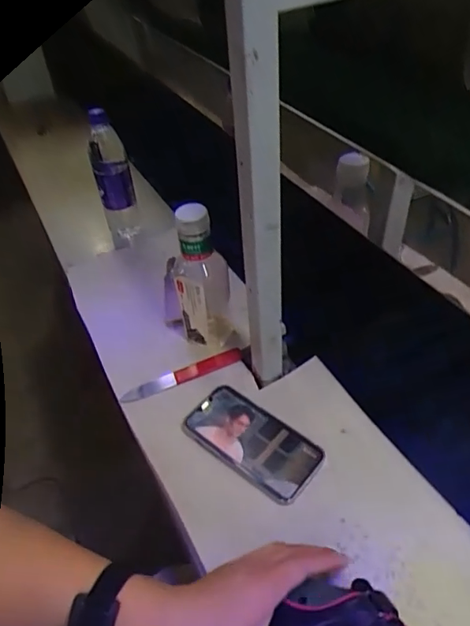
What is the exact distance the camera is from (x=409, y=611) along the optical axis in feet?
1.52

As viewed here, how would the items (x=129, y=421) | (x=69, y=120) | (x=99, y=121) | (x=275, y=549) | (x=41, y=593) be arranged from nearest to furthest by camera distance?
(x=41, y=593), (x=275, y=549), (x=129, y=421), (x=99, y=121), (x=69, y=120)

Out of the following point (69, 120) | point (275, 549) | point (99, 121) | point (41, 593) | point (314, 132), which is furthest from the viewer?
point (69, 120)

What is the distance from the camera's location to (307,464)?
0.56 meters

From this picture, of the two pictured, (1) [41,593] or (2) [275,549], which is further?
(2) [275,549]

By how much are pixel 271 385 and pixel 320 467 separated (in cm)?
12.7

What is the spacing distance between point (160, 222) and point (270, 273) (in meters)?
0.48

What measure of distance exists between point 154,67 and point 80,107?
424mm

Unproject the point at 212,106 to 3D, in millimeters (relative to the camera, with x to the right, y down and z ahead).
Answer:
(-38, -344, 840)

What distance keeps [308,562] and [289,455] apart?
6.23 inches

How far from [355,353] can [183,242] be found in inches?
14.09

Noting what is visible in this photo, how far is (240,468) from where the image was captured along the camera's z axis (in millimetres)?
567

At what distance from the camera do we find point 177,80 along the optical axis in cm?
87.6

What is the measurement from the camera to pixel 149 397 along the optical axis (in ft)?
2.13

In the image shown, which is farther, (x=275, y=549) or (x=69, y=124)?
(x=69, y=124)

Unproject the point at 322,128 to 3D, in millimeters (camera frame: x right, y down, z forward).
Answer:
(91, -193, 526)

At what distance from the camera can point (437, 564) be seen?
0.48 metres

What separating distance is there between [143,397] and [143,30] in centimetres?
67.9

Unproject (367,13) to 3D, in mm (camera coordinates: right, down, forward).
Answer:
(116, -261, 439)

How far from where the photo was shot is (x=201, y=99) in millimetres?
844

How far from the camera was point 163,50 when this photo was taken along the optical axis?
0.87 meters

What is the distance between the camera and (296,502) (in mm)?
537

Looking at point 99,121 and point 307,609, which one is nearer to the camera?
point 307,609
